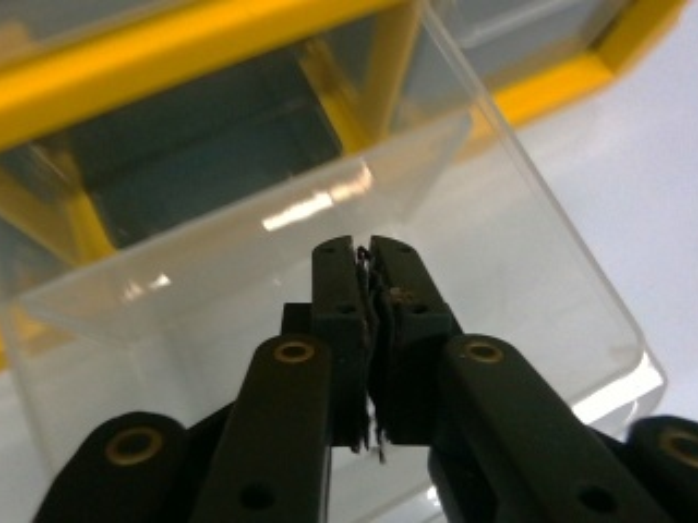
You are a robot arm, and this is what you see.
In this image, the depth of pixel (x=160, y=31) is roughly 3.7 in.
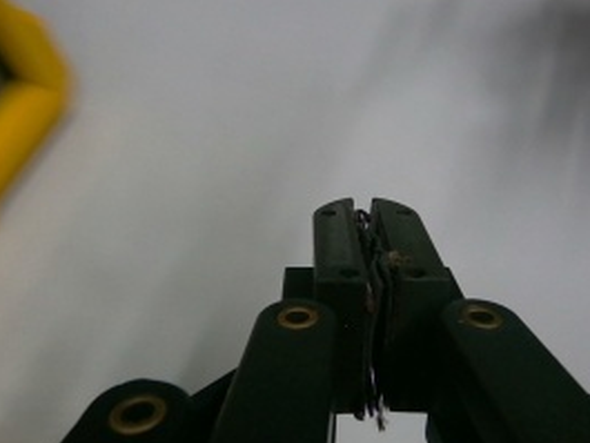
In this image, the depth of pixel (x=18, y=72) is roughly 8.4 in.
